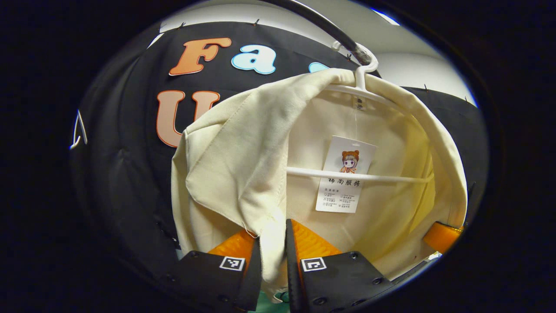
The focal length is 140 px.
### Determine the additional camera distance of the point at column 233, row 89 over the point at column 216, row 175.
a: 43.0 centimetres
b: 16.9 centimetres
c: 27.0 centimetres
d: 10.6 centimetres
a

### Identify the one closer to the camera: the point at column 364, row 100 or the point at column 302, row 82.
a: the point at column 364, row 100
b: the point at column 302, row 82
b

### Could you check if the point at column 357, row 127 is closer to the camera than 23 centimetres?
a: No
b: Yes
b

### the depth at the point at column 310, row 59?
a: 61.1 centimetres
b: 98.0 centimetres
a

